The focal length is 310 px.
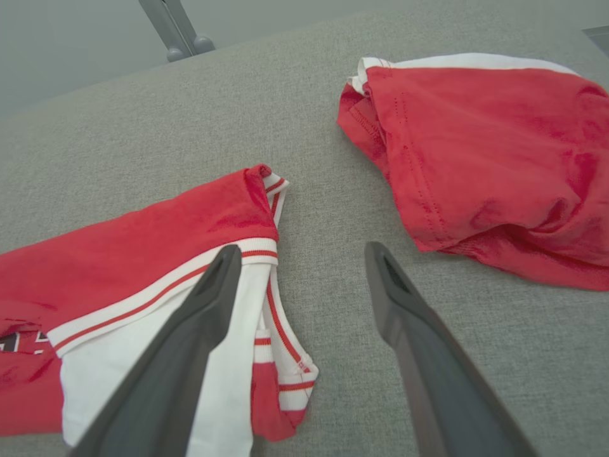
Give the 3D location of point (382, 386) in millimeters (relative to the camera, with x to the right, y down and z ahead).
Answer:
(42, 85, 170)

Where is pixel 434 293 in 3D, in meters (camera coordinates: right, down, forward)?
(0.075, 0.038, 0.184)

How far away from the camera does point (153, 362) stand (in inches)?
2.50

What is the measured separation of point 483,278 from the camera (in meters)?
0.184

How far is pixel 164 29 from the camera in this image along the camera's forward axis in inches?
24.34

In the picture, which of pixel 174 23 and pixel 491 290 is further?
pixel 174 23

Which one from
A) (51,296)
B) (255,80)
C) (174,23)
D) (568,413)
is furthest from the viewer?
(174,23)

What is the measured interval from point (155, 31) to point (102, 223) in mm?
579

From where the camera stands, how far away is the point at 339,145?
9.73 inches

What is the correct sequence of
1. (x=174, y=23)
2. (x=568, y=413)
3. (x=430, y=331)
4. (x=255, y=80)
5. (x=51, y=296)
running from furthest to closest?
(x=174, y=23) > (x=255, y=80) > (x=51, y=296) > (x=568, y=413) > (x=430, y=331)

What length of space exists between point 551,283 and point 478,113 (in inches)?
4.23

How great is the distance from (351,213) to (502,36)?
231mm

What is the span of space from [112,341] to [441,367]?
0.195 meters

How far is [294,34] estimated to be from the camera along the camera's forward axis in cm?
34.3

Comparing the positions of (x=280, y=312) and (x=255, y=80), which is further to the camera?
(x=255, y=80)

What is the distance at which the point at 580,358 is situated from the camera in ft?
0.524

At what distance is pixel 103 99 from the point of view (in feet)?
1.198

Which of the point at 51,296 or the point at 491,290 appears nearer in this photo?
the point at 491,290

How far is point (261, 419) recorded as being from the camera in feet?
0.515

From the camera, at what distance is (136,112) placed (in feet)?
1.078

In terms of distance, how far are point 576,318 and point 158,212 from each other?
0.844ft

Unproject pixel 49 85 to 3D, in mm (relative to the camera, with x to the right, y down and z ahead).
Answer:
(-599, -337, 691)

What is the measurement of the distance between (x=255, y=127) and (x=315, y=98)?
59 mm
